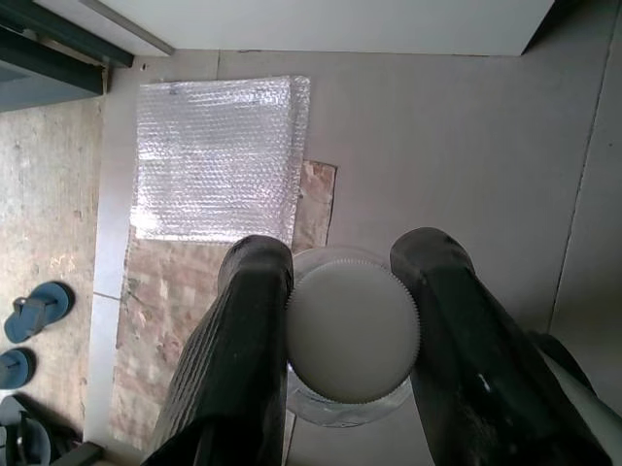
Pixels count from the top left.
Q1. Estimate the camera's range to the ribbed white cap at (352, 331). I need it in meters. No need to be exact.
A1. Approximately 0.08 m.

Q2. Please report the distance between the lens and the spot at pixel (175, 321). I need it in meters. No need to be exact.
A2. Approximately 0.78 m.

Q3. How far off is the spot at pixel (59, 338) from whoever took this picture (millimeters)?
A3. Approximately 928 mm.

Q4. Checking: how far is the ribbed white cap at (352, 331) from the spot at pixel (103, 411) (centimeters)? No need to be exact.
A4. Approximately 97 cm.

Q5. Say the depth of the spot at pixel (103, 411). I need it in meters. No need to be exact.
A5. Approximately 0.85 m.

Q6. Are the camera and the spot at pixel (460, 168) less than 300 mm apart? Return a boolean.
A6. False

